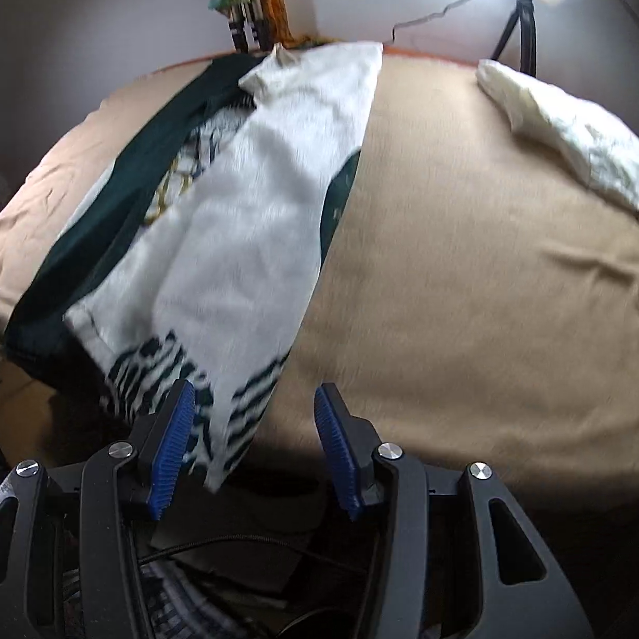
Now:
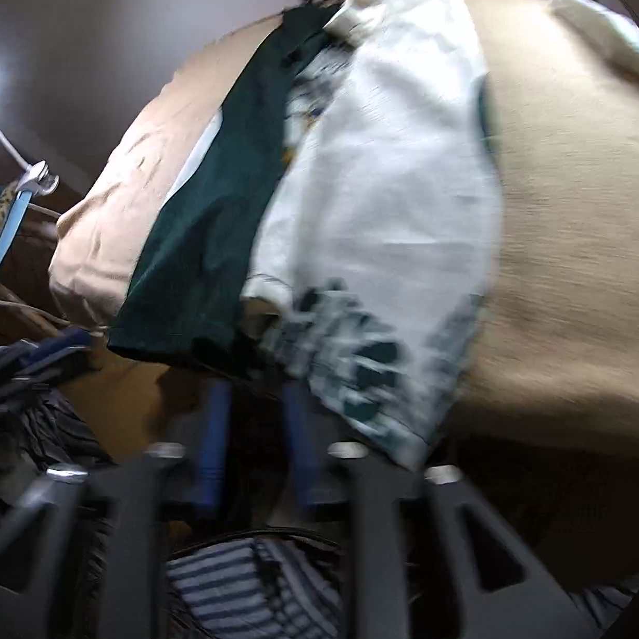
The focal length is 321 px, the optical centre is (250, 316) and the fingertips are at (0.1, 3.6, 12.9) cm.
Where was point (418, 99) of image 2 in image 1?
[285, 170]
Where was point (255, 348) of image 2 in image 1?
[100, 385]
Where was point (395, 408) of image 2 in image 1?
[201, 439]
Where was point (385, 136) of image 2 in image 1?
[242, 204]
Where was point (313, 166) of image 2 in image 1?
[174, 229]
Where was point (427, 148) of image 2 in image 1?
[274, 220]
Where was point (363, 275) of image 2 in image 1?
[192, 330]
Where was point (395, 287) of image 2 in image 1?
[216, 342]
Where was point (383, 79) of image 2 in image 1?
[260, 148]
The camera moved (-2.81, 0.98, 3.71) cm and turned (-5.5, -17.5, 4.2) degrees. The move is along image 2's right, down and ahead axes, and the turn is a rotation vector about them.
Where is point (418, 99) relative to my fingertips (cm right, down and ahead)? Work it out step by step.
Same point in image 1: (285, 170)
Lens distortion: too large to triangulate
Depth by eye ≈ 13.4 cm
Right of the camera ≈ 9.7 cm
Down from the camera ≈ -12.5 cm
Offset = (right, down, depth) − fingertips = (9.7, -12.5, 13.4) − (0.1, 3.6, 12.9) = (9.6, -16.1, 0.5) cm
Is that point where the fingertips would close? no
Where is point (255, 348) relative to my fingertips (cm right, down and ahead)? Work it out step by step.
Same point in image 1: (100, 385)
Lens distortion: too large to triangulate
Depth by eye ≈ 16.4 cm
Right of the camera = (x − centre x) × depth / focal length = (255 − 250) × 16.4 / 321 = 0.3 cm
Down from the camera = (y − centre y) × depth / focal length = (348 − 316) × 16.4 / 321 = 1.6 cm
Offset = (right, down, depth) − fingertips = (0.3, 1.6, 16.4) − (0.1, 3.6, 12.9) = (0.2, -2.0, 3.5) cm
Is that point where the fingertips would close? no
